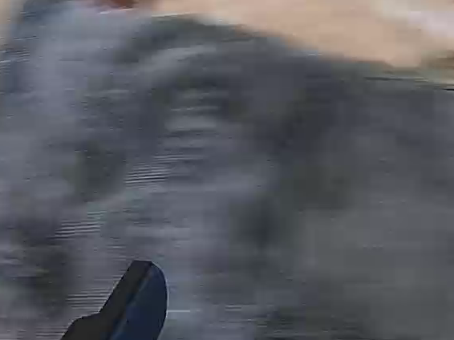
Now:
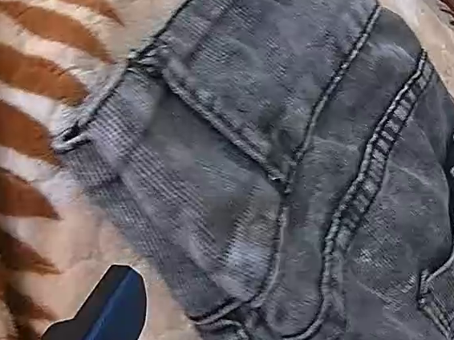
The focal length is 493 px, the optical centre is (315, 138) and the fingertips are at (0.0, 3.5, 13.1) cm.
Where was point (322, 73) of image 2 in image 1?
[79, 136]
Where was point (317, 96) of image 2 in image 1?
[75, 163]
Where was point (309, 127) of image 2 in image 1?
[65, 200]
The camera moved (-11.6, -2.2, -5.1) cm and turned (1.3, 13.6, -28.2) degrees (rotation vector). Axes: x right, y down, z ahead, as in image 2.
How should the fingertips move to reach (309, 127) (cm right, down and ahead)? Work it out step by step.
In image 1: (65, 200)
Lens distortion: large, but it has little effect on this depth
With the camera's turn undone = (65, 200) rotated by (-1.3, -13.6, 28.2) degrees = (-104, 43)
Disparity in x = -104 - 309 = -413 px
Pixels from centre = -104 - 315 = -419 px
Depth = (focal length * move right - pixels from centre * move ahead) / disparity = (493 * (-11.6) - (-419) * (-5.1)) / (-413) = (-5718.8 - 2136.9) / (-413) = -7855.7 / (-413) = 19.0 cm
Right of the camera = (x - centre x) * depth / focal length = (309 - 315) * 19.0 / 493 = -0.2 cm
Down from the camera = (y - centre y) * depth / focal length = (127 - 138) * 19.0 / 493 = -0.4 cm
From the fingertips = (right, down, depth) - fingertips = (-0.2, -0.4, 19.0) - (0.0, 3.5, 13.1) = (-0.2, -3.9, 5.9) cm
Would the fingertips close on that exact spot? no
